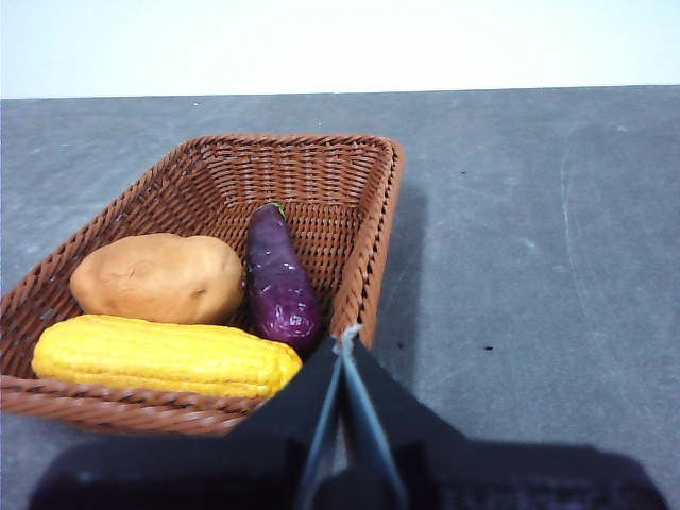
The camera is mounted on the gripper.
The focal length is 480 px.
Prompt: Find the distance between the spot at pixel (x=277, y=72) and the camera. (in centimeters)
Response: approximately 71.3 centimeters

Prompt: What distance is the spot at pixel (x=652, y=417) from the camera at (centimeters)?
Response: approximately 24.5 centimeters

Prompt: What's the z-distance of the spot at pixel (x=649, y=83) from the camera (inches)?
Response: approximately 26.4 inches

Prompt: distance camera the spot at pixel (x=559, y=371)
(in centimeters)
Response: approximately 27.1 centimeters

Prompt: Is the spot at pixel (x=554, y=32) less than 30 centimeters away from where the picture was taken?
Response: no

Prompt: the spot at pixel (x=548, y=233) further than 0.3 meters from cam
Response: yes

